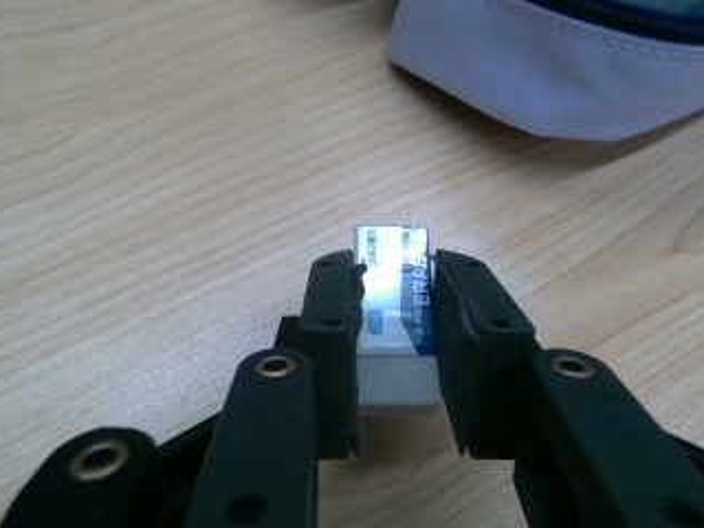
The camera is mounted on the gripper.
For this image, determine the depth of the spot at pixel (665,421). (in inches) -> Roughly 4.3 in.
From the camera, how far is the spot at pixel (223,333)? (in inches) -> The depth is 4.7 in.
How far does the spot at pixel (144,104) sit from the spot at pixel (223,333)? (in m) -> Just about 0.095 m.
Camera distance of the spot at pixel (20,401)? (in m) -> Around 0.110 m.
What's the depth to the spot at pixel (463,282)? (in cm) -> Roughly 8.9 cm from the viewpoint.
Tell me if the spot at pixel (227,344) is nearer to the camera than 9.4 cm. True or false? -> False.
